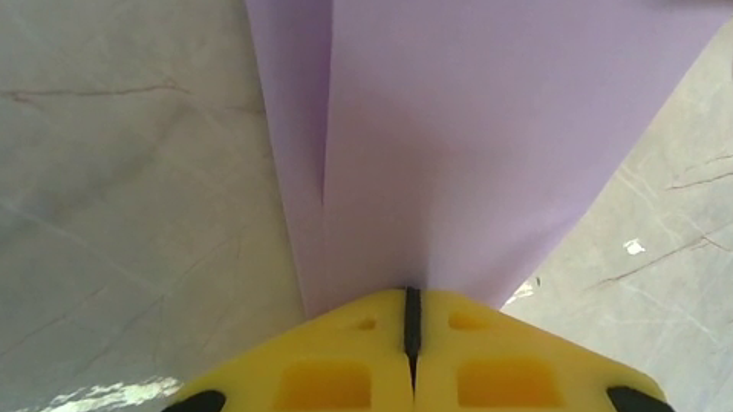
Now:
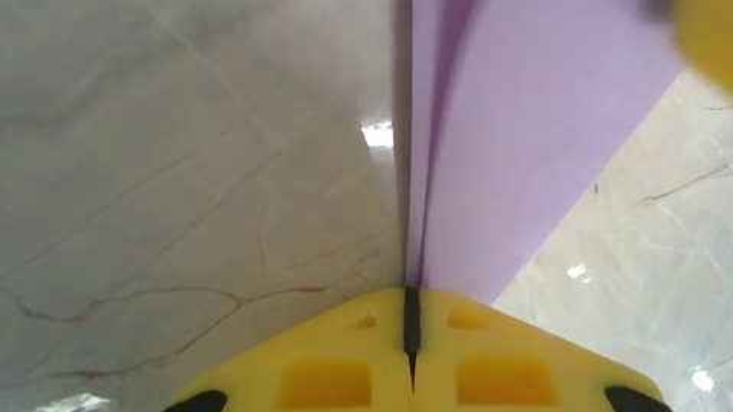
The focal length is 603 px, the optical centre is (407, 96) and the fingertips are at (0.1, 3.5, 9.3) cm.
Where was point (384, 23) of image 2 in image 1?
[257, 171]
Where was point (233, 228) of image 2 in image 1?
[125, 367]
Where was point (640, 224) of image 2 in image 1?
[599, 305]
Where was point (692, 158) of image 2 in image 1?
[657, 236]
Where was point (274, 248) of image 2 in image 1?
[173, 377]
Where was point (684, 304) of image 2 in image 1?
[668, 368]
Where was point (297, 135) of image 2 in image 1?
[179, 280]
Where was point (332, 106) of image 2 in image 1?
[213, 250]
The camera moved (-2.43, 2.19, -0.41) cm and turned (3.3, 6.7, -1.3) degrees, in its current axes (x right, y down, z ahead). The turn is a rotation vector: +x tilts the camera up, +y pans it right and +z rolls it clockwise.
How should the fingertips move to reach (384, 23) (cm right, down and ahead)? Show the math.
Match in image 1: (257, 171)
Lens distortion: small
Without the rotation = (257, 171) rotated by (-3.3, -6.7, 1.3) degrees = (176, 206)
Disparity in x = 176 - 384 = -208 px
Pixels from centre = 176 - 407 = -231 px
Depth = (focal length · move right - pixels from centre · move ahead) / disparity = (603 · (-2.43) - (-231) · (-0.41)) / (-208) = (-1465.29 - 94.71) / (-208) = -1560 / (-208) = 7.5 cm
Right of the camera = (x - centre x) · depth / focal length = (384 - 407) · 7.5 / 603 = -0.3 cm
Down from the camera = (y - centre y) · depth / focal length = (23 - 96) · 7.5 / 603 = -0.9 cm
Offset = (right, down, depth) - fingertips = (-0.3, -0.9, 7.5) - (0.1, 3.5, 9.3) = (-0.4, -4.4, -1.8) cm
Would the fingertips close on that exact spot? no
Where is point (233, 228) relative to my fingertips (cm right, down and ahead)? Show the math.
Match in image 1: (125, 367)
Lens distortion: small
Without the rotation = (125, 367) rotated by (-3.3, -6.7, 1.3) degrees = (16, 422)
Disparity in x = 16 - 233 = -217 px
Pixels from centre = 16 - 407 = -391 px
Depth = (focal length · move right - pixels from centre · move ahead) / disparity = (603 · (-2.43) - (-391) · (-0.41)) / (-217) = (-1465.29 - 160.31) / (-217) = -1625.6 / (-217) = 7.5 cm
Right of the camera = (x - centre x) · depth / focal length = (233 - 407) · 7.5 / 603 = -2.2 cm
Down from the camera = (y - centre y) · depth / focal length = (228 - 96) · 7.5 / 603 = 1.6 cm
Offset = (right, down, depth) - fingertips = (-2.2, 1.6, 7.5) - (0.1, 3.5, 9.3) = (-2.3, -1.9, -1.8) cm
Would the fingertips close on that exact spot? no
